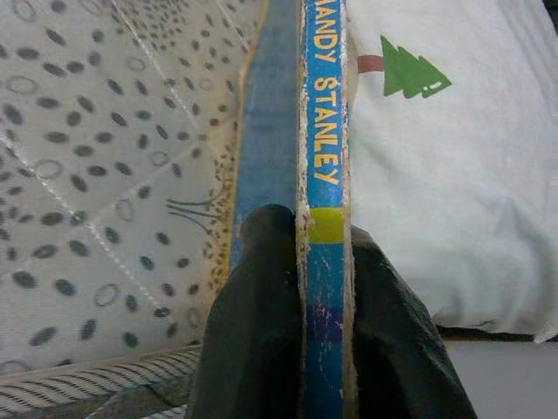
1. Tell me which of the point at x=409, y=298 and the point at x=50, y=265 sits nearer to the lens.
the point at x=409, y=298
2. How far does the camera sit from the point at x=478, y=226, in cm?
19.0 centimeters
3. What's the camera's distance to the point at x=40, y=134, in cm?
14.6 centimeters
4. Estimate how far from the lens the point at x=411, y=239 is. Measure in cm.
18.7 centimeters
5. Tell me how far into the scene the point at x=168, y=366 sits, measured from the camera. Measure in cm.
16.0 centimeters
